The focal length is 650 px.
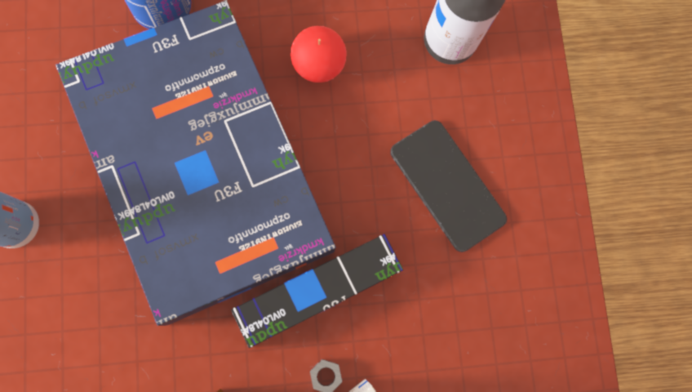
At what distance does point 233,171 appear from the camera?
715 millimetres

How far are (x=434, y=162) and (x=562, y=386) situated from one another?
0.966 ft

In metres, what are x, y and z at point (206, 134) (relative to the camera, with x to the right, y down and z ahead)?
(-0.154, -0.068, 0.721)

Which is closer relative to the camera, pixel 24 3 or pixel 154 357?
pixel 154 357

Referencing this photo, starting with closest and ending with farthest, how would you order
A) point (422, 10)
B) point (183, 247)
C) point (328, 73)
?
1. point (183, 247)
2. point (328, 73)
3. point (422, 10)

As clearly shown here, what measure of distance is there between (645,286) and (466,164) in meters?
0.993

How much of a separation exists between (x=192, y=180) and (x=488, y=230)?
0.344 m

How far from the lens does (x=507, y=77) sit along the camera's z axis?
809 mm

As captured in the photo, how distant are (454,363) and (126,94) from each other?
0.477 m

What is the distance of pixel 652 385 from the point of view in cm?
150.6

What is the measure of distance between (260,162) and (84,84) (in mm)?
215

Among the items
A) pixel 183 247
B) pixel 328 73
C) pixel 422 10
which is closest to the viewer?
pixel 183 247

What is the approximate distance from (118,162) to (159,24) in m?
0.179

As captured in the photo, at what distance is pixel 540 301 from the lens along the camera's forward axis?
29.86 inches

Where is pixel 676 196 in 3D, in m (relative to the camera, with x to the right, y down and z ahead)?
(0.811, 0.001, 1.597)

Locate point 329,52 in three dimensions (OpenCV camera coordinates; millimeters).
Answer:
(-19, -163, 741)

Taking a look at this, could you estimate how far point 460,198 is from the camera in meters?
0.768

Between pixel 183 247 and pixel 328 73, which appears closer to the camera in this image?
pixel 183 247

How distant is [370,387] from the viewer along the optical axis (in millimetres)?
652

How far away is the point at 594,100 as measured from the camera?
1632mm

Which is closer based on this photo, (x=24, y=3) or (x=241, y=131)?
(x=241, y=131)

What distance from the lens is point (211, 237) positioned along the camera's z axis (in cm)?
70.0

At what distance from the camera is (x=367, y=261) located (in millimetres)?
716
